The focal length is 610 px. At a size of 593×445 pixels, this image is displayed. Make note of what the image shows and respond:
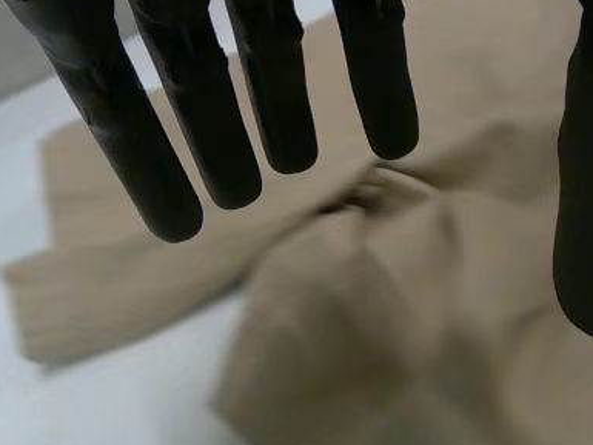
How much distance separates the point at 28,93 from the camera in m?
0.729

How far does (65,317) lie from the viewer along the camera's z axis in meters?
0.310

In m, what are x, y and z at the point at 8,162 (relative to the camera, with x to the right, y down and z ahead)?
(-0.246, -0.050, 0.560)

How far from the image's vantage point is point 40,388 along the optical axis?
11.47 inches

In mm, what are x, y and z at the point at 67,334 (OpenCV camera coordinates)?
(-111, 56, 306)

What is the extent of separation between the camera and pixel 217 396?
0.244 metres

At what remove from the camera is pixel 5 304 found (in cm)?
36.6

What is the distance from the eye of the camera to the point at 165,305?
297 mm

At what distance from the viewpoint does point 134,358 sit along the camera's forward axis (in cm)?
28.4

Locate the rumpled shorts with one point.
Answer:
(490, 421)

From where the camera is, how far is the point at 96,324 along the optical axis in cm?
30.4
